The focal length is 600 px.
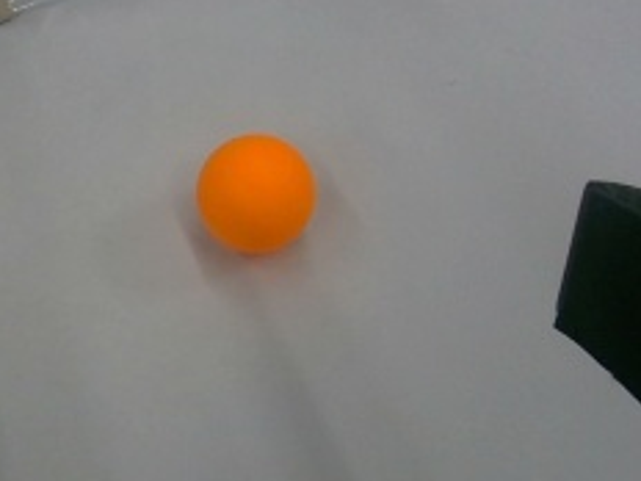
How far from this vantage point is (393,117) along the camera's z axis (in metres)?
0.249

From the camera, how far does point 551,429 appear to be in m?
0.196

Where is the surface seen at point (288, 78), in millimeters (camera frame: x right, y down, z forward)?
(-14, -69, 255)

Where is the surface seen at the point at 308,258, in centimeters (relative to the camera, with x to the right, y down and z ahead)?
(-0.5, 0.6, 21.4)

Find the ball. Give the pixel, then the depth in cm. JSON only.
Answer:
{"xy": [258, 192], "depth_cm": 18.9}

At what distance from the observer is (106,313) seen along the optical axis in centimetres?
19.6

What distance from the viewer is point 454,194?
233 millimetres

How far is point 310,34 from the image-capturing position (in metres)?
0.269

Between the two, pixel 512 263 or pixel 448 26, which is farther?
pixel 448 26

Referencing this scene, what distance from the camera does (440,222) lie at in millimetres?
227

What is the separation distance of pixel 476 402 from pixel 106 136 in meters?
0.165

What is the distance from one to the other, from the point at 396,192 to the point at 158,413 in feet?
0.382

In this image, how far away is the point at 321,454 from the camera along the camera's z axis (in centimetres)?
18.4

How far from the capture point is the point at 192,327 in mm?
197

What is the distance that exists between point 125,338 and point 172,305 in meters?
0.019

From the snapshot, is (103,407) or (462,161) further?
(462,161)

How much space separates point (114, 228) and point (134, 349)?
1.87 inches

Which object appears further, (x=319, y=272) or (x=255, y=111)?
(x=255, y=111)
